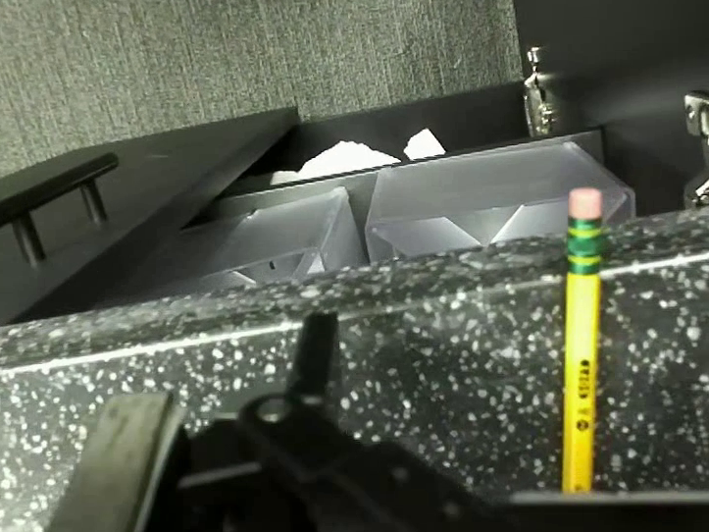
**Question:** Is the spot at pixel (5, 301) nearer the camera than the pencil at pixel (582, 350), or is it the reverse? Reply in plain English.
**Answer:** The closer one is the pencil at pixel (582, 350).

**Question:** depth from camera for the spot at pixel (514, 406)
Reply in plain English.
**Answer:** Close to 0.185 m.

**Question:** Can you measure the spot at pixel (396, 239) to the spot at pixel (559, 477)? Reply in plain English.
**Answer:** About 0.232 m.

